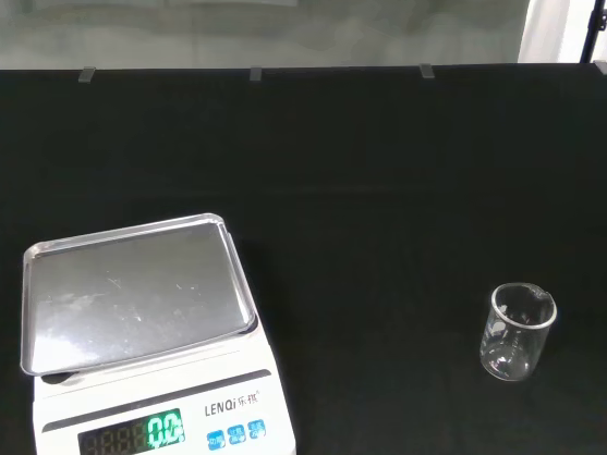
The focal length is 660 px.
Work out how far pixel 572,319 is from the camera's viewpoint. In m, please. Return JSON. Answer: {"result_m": 0.662}
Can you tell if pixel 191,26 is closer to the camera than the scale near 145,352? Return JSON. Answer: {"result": false}
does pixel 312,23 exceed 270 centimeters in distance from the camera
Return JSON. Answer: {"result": false}
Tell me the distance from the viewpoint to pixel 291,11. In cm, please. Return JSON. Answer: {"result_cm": 110.7}
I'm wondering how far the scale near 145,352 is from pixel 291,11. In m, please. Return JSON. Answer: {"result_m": 0.739}
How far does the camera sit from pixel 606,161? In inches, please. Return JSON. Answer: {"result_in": 34.1}
